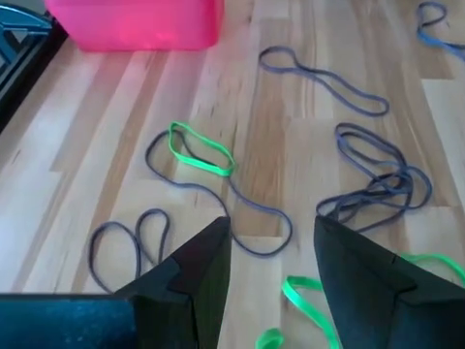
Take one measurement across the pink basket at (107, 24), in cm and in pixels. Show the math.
Physical size ≈ 17.4 cm
Edges: (62, 25), (220, 25)
Size in pixels = 220 - 62 = 158 px
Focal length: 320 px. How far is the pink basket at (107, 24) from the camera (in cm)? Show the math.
Distance from the camera = focal length × physical size / size in pixels = 320 × 17.4 / 158 = 35.2 cm
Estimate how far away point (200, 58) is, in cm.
34.8
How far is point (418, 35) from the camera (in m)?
0.348
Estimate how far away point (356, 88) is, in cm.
30.5
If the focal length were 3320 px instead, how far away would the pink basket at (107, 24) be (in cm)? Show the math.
Distance from the camera = focal length × physical size / size in pixels = 3320 × 17.4 / 158 = 365.6 cm
